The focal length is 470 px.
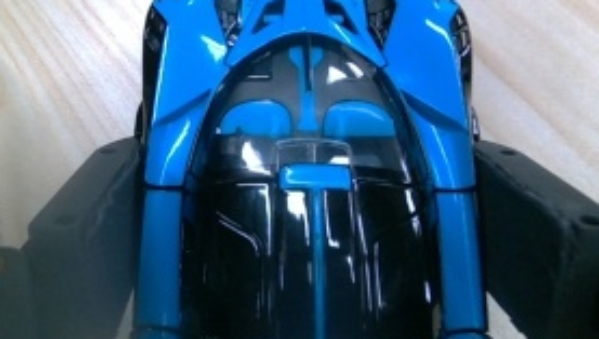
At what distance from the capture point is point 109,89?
0.407ft

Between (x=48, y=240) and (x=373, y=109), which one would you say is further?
(x=373, y=109)

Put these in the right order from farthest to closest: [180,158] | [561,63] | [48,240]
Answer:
[561,63]
[180,158]
[48,240]

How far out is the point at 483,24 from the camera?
13.7 cm

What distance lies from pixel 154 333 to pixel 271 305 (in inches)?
0.75

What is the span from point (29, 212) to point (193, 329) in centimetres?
6.3

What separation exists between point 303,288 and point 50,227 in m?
0.038

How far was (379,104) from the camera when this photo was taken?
0.278ft

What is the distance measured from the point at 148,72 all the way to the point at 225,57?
1.5 cm

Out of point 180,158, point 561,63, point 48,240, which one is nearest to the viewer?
point 48,240

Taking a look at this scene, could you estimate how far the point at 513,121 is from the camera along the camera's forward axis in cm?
12.8

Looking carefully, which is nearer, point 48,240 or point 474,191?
point 48,240

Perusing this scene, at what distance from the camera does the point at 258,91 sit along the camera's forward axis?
3.31 inches

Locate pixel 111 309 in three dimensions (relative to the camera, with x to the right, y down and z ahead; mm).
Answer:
(-29, 22, 71)

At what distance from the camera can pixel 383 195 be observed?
0.263 ft

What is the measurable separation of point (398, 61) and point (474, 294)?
4.2 centimetres

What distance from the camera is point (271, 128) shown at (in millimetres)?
82

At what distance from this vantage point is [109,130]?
12.0 centimetres

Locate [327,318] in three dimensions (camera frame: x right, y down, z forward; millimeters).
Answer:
(4, 23, 75)

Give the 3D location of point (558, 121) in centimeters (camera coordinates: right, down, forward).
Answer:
(6.8, -1.3, 12.9)

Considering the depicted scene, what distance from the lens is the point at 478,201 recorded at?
0.086 meters

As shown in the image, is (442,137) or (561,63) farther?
(561,63)

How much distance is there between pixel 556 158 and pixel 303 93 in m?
0.077
